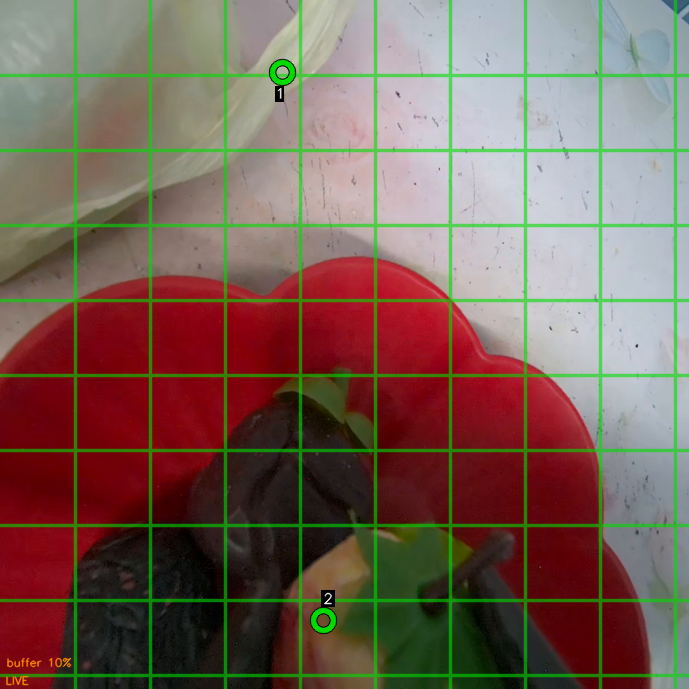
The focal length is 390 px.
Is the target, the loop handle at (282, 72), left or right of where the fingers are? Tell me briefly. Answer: Left, I think.
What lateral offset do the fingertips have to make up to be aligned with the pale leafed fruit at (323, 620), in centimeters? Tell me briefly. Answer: About 0.8 centimeters left, I think.
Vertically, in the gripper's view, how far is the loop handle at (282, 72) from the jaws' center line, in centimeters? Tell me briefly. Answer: 11.1 centimeters up.
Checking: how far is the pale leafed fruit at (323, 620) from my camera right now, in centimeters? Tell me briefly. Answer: About 7.3 centimeters.
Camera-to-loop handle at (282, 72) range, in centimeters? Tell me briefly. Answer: The loop handle at (282, 72) sits about 13.5 centimeters away.
